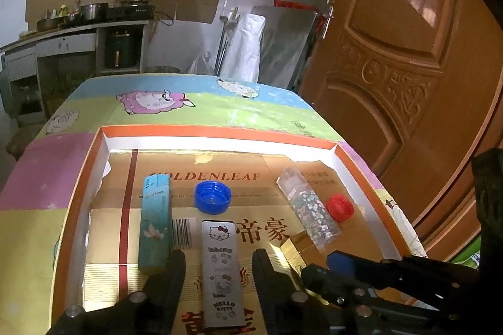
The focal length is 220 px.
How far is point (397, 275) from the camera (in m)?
0.107
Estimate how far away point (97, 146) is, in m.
0.181
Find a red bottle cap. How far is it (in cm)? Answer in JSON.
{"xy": [340, 207], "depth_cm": 20.5}
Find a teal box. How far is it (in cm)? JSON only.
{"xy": [155, 224], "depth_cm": 14.7}
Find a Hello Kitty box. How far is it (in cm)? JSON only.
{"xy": [222, 270], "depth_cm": 13.7}
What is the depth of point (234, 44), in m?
1.089
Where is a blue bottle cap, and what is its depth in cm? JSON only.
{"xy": [212, 196], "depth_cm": 17.8}
